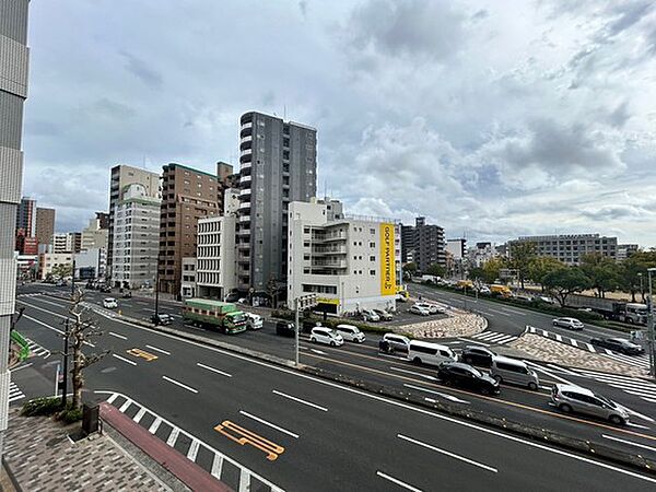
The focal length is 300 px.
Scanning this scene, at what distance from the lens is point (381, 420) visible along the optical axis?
636 inches

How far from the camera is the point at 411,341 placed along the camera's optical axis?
2834 cm

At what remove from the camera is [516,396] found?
21.2 m

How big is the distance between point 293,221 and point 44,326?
3840cm

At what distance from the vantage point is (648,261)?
2243 inches

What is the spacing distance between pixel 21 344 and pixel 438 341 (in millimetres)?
41383

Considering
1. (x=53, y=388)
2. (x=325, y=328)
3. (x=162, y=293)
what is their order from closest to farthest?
(x=53, y=388) → (x=325, y=328) → (x=162, y=293)

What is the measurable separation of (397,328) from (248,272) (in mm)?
33882

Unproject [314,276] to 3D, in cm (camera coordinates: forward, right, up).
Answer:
(5422, -243, -535)

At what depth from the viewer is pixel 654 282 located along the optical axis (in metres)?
65.1

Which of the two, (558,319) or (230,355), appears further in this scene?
(558,319)

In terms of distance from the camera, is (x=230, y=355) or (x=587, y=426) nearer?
(x=587, y=426)

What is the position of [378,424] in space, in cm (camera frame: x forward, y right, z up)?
(1568, 262, -921)

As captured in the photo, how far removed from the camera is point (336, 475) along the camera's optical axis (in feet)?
38.5

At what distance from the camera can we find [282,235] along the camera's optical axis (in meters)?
66.8

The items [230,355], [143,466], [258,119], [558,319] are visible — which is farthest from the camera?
[258,119]

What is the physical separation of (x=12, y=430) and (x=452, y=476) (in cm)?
2052

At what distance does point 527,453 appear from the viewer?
1357 centimetres

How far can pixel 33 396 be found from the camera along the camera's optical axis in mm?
19703

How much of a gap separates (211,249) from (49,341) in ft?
115

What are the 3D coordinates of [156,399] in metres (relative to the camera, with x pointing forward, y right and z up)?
(18.55, -10.42, -9.36)

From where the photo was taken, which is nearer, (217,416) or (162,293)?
(217,416)

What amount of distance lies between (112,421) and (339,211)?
224 ft
